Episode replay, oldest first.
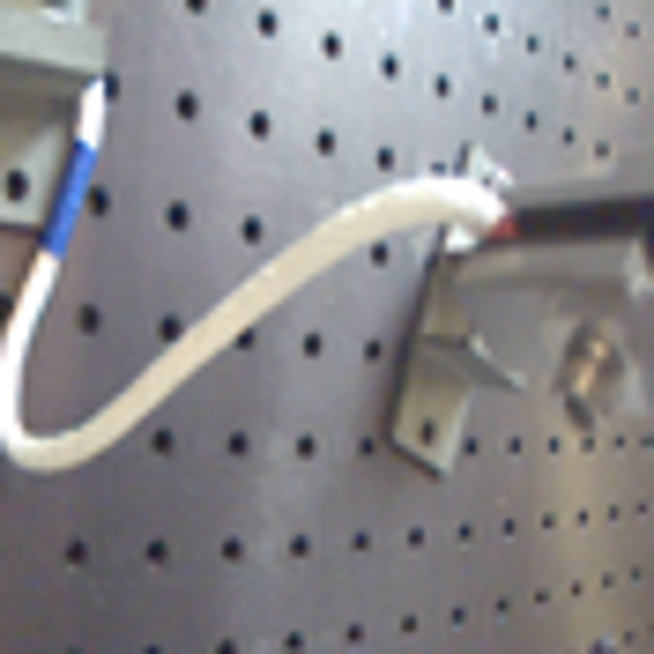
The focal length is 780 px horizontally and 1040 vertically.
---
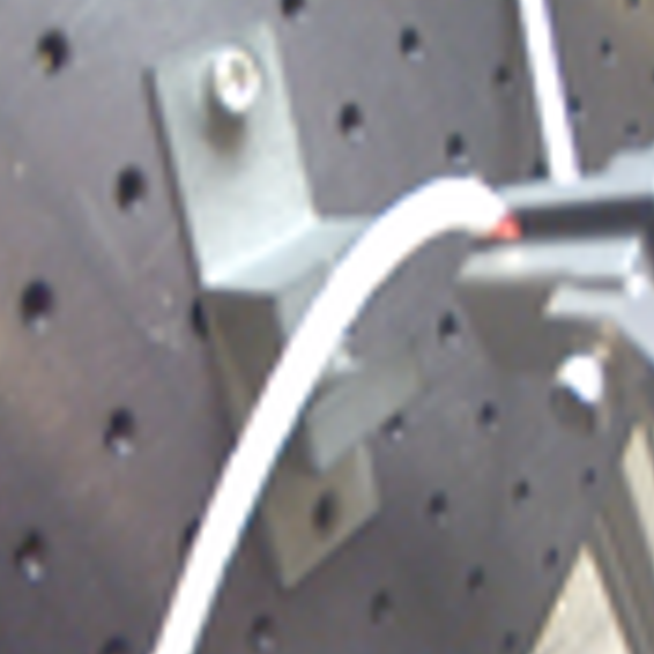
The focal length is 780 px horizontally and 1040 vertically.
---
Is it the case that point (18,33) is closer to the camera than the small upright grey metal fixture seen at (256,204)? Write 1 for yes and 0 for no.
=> 1
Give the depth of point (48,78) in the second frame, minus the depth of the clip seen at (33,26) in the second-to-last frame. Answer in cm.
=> -4.0 cm
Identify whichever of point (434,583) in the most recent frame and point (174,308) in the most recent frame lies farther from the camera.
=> point (434,583) in the most recent frame
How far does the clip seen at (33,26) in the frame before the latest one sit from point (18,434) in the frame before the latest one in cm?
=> 7.6 cm
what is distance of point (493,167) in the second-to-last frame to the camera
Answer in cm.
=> 28.8 cm
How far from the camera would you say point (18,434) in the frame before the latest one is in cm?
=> 18.5 cm
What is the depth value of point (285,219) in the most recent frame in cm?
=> 16.3 cm
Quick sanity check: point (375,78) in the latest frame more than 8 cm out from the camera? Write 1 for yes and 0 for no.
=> 1
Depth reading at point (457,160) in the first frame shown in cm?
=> 28.2 cm
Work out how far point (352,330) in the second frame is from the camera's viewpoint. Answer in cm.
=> 18.0 cm
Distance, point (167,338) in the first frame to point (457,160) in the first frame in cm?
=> 11.7 cm
